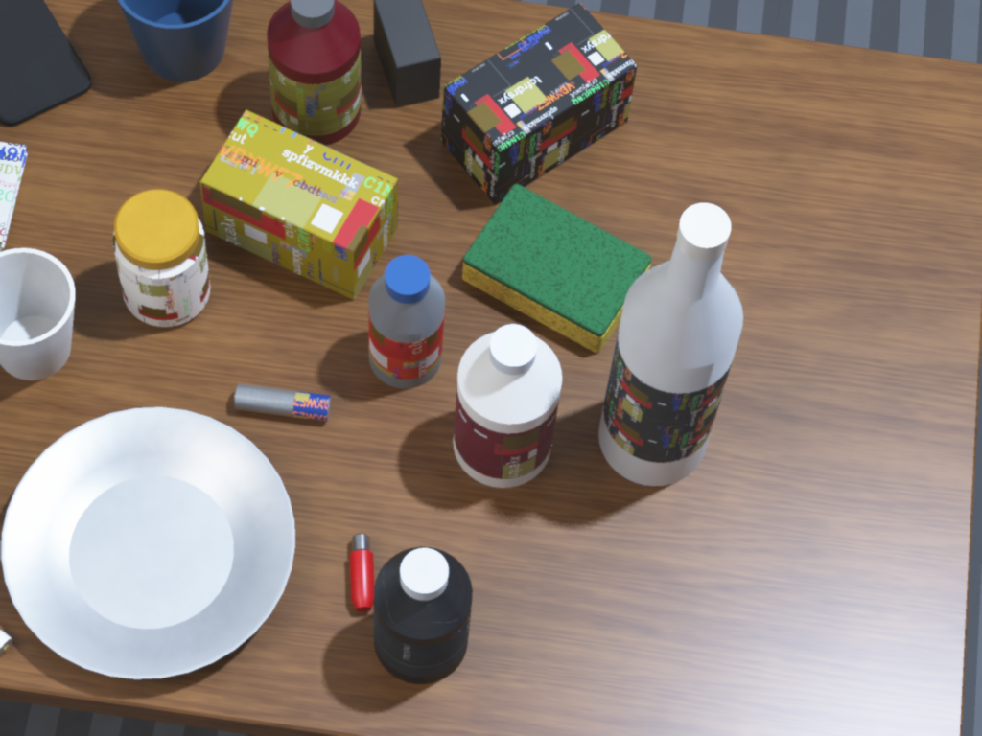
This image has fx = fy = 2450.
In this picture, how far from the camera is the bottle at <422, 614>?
153 centimetres
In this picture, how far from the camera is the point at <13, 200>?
177 centimetres
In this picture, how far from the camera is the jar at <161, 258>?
164 centimetres
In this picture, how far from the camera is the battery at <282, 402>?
169 centimetres
